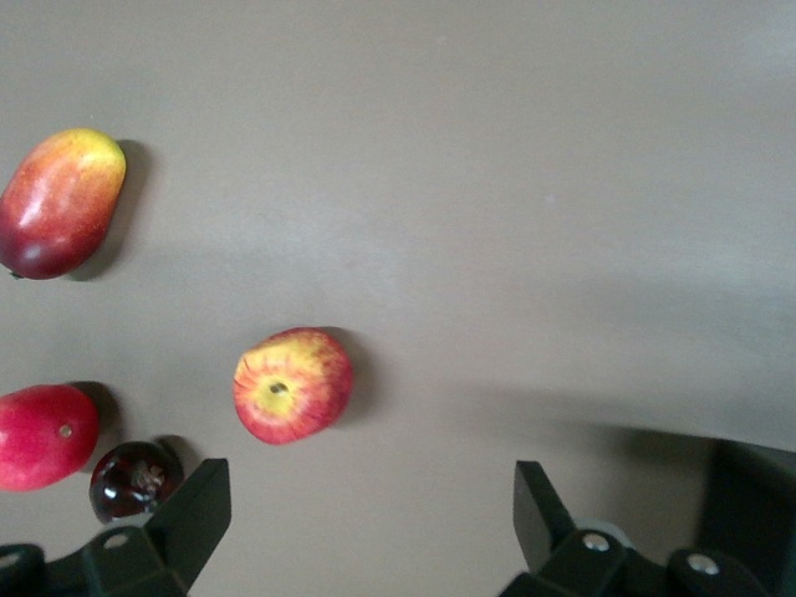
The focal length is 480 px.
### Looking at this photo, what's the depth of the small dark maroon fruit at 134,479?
Roughly 32.6 centimetres.

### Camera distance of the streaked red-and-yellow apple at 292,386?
Roughly 28.6 centimetres.

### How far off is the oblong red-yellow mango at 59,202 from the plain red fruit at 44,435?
Roughly 16.1 centimetres.

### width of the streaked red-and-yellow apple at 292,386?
Roughly 7.6 centimetres.

